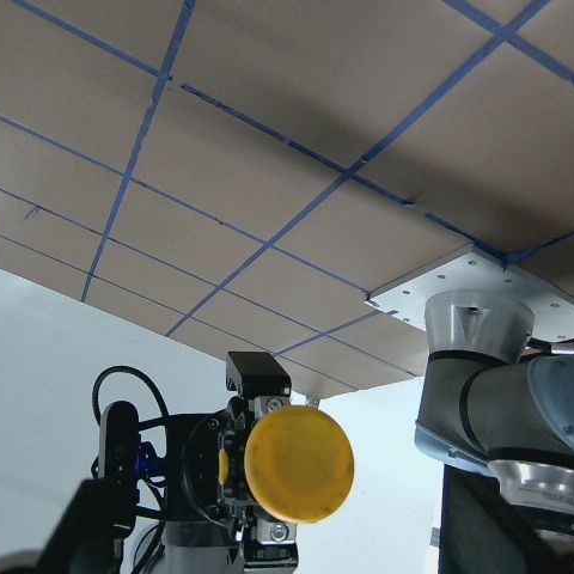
**Question:** Fingertips to the cap at (297, 464), what's the distance?
A) 302 millimetres
B) 623 millimetres
C) 71 millimetres
D) 146 millimetres
**Answer:** C

